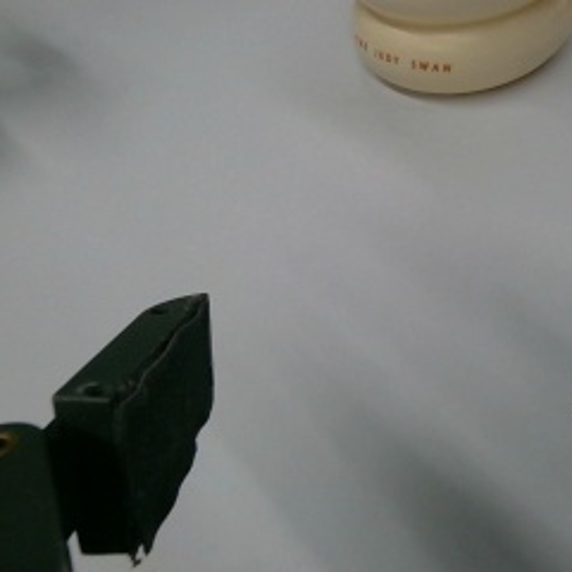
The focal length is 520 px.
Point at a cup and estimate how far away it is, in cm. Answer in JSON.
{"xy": [461, 53], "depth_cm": 21.0}
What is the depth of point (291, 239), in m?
0.20
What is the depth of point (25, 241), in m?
0.24
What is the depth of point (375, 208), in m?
0.20
